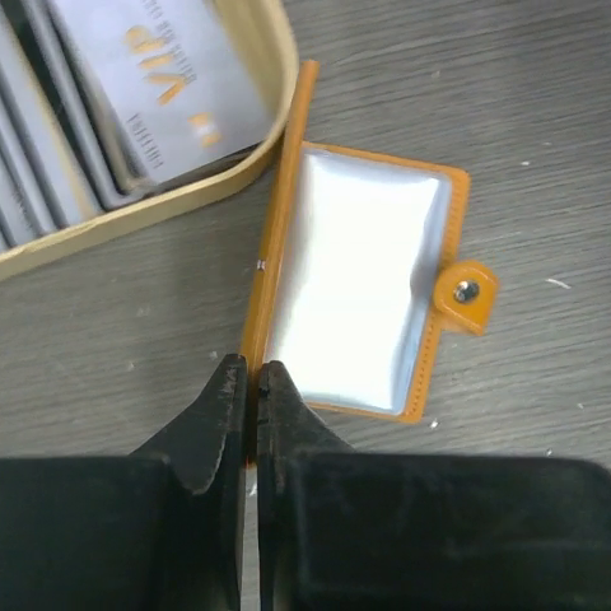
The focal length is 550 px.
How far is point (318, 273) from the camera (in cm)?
21.4
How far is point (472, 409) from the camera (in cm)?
22.6
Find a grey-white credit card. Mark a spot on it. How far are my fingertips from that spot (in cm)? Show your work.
Where the fingertips would meet: pixel (249, 375), depth ≈ 14.9 cm
Grey-white credit card: pixel (54, 162), depth ≈ 19.1 cm
Ahead = object depth − fingertip depth = 19.1 − 14.9 = 4.2 cm
Right of the fingertips ≈ -6.9 cm
Down from the fingertips ≈ -6.9 cm
Total distance = √(ahead² + right² + down²) = √(4.2² + (-6.9)² + (-6.9)²) = 10.6 cm
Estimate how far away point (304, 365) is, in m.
0.218
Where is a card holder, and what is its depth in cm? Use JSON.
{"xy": [360, 289], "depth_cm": 21.4}
